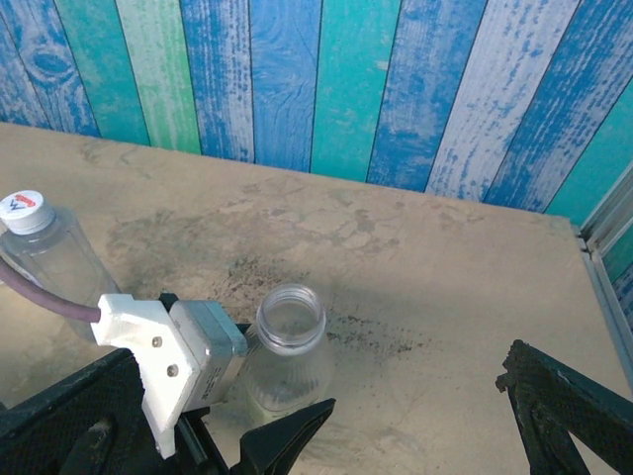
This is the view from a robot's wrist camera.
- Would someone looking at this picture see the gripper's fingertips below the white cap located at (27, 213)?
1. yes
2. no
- 1. yes
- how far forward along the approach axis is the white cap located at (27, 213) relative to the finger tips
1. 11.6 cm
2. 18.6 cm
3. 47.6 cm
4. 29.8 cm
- 2. 18.6 cm
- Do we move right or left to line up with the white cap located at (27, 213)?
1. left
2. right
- 1. left
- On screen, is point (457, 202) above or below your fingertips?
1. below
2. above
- 2. above
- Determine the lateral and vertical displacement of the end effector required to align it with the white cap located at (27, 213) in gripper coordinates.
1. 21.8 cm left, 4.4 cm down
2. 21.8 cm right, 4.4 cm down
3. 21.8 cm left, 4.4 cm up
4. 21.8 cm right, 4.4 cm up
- 1. 21.8 cm left, 4.4 cm down
